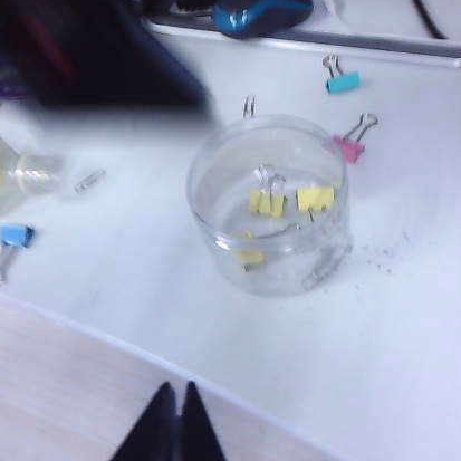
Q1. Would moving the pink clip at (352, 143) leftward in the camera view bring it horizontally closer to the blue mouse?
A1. yes

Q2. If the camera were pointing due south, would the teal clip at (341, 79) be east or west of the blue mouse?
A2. west

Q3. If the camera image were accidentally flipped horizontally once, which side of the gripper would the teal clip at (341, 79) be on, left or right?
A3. left

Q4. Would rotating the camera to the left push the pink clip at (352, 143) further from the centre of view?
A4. yes

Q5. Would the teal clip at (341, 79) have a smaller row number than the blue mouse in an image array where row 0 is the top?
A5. no

